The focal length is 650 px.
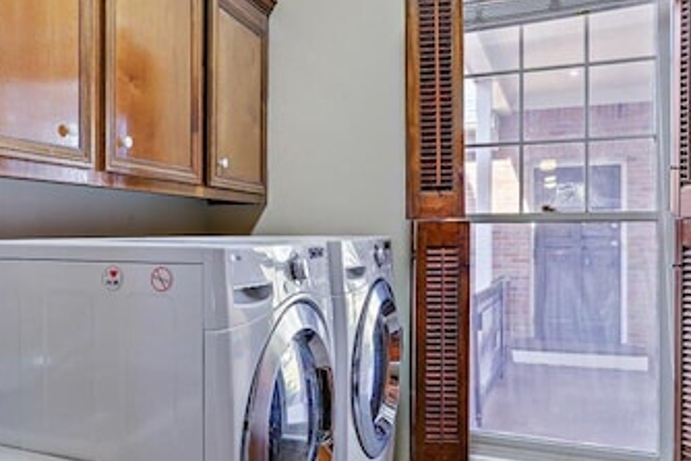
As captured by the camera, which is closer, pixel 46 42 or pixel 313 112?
pixel 46 42

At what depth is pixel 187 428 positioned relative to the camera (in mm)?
1231

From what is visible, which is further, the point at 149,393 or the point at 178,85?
the point at 178,85

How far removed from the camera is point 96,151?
1.69m

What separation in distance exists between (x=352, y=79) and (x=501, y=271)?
38.7 inches

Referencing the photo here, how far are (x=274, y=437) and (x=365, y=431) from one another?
0.67 meters

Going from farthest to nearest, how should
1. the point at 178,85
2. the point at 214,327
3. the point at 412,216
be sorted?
the point at 412,216 → the point at 178,85 → the point at 214,327

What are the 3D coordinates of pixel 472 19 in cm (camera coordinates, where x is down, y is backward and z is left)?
(-83, -267, -49)

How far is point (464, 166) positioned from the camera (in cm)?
247

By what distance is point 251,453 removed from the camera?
128 cm

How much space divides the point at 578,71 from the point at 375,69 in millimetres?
759

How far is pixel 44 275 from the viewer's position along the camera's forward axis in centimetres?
137

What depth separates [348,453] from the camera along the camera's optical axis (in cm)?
189

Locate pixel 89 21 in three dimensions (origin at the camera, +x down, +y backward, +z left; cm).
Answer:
(-55, -165, 67)

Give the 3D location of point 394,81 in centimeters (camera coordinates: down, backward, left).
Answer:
(-60, -267, -18)

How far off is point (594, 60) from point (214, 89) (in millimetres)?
1421

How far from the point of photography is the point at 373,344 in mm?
2169

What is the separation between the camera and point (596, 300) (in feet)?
8.38

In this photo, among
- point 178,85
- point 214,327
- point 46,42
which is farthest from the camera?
point 178,85

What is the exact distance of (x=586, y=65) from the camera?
2576mm

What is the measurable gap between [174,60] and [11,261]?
919 mm

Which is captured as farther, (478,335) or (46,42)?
(478,335)

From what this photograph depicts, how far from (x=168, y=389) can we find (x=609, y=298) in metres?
1.84
